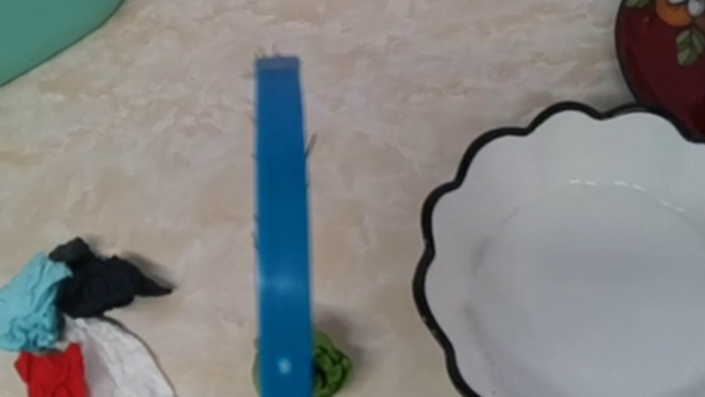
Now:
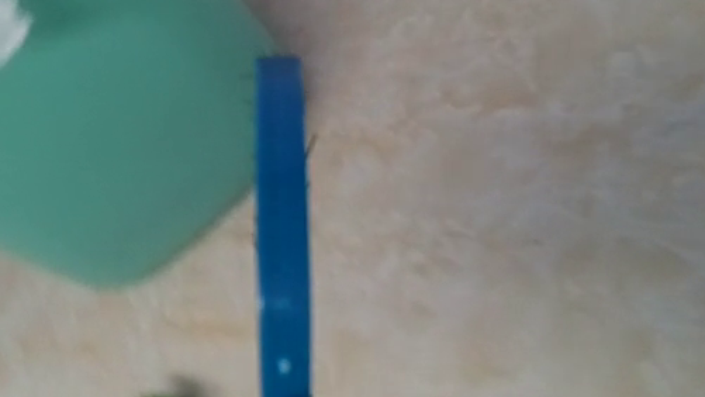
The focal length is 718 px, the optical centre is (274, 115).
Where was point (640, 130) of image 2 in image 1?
[397, 55]
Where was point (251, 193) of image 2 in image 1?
[63, 52]
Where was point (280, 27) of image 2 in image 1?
out of view
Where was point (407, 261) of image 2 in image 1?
[179, 122]
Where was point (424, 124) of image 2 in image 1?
[224, 21]
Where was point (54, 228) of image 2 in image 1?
out of view
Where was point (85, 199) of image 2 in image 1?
out of view
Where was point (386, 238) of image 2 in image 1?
[166, 103]
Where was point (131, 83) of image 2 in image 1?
out of view
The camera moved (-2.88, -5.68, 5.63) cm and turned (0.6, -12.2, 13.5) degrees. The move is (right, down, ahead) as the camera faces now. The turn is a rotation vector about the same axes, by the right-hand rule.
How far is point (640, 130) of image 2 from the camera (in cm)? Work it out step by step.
Same point in image 1: (397, 55)
Lens distortion: too large to triangulate
Depth: about 29.4 cm
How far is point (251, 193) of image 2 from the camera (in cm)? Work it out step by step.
Same point in image 1: (63, 52)
Lens distortion: small
Without the rotation = (63, 52) rotated by (-0.6, 12.2, -13.5) degrees = (213, 93)
Shift in y = 93 - 193 = -100 px
Pixels from centre = 93 - 115 = -22 px
Depth = (focal length * move down - pixels from centre * move ahead) / shift = (718 * (-5.68) - (-22) * 5.63) / (-100) = (-4078.24 - (-123.86)) / (-100) = -3954.38 / (-100) = 39.5 cm
